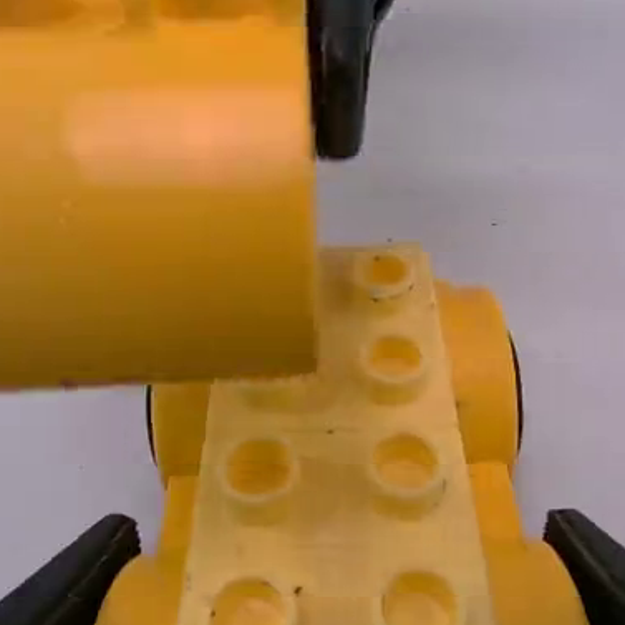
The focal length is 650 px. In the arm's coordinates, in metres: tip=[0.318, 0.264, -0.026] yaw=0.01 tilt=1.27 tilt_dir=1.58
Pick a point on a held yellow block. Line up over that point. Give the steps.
Held yellow block: pixel (87, 206)
Going straight down, the gripper lands at: (349, 551)
Gap right in the picture ≈ -0.016 m
Gap up in the picture ≈ -0.009 m (measured in the arm's xy plane; from this camera angle, the point appears above the landing spot)
Picture right, in the arm's axes = (cos(yaw), sin(yaw)) = (cos(0.01), sin(0.01)) = (1.000, 0.010)
Picture up, in the arm's axes = (-sin(yaw), cos(yaw)) = (-0.010, 1.000)
Move = gap right × picture right + gap up × picture up = -0.016 × (1.000, 0.010) + (-0.009) × (-0.010, 1.000) = (-0.016, -0.009) m
New position = tip + move = (0.318, 0.264) + (-0.016, -0.009) = (0.302, 0.255) m
Length of the move = √((-0.016)² + (-0.009)²) = 0.018 m
Lined up to begin with (within 0.02 m)? 0.018 < 0.02, so yes
